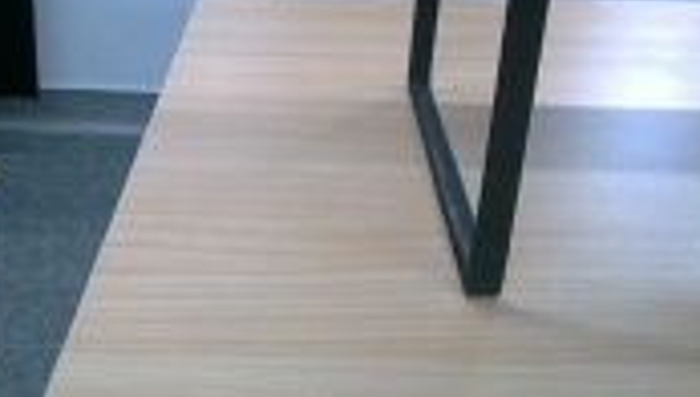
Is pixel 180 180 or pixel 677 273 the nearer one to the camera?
pixel 677 273

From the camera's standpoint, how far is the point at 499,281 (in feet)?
1.07

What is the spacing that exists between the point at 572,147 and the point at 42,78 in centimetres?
153.2

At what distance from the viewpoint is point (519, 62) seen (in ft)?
0.90

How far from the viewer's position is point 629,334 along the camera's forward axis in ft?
1.04

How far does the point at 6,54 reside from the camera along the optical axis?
5.129 ft

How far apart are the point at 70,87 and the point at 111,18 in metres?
0.18

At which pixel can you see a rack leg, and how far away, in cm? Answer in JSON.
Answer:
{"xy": [515, 42], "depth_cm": 27.1}

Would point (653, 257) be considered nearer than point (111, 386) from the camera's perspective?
No

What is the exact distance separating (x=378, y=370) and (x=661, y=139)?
25.0cm

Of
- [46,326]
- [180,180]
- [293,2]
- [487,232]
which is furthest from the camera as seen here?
[46,326]

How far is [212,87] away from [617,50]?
0.28 metres

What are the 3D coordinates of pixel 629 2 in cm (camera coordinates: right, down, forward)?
(22.0, -15.7, 70.3)

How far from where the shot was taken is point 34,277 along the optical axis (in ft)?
4.43

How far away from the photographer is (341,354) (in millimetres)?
298

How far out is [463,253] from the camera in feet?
1.13

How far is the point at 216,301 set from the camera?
31.9 cm

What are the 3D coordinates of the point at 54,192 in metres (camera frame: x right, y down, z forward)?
(-0.541, -0.011, 1.574)
